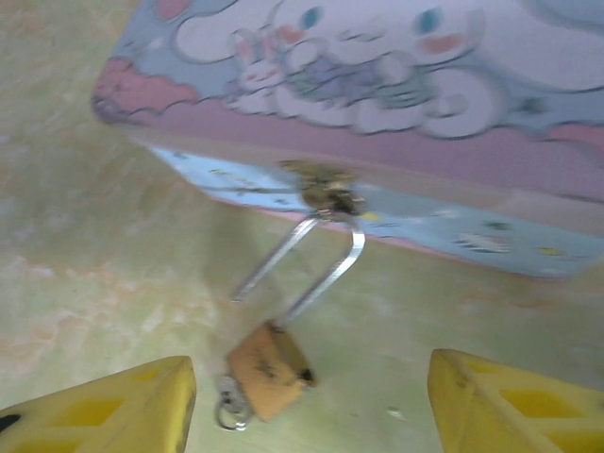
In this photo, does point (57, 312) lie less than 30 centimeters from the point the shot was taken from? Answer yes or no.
yes
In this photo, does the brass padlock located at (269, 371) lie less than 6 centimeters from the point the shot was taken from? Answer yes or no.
no
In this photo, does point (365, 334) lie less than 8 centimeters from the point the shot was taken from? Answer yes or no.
no
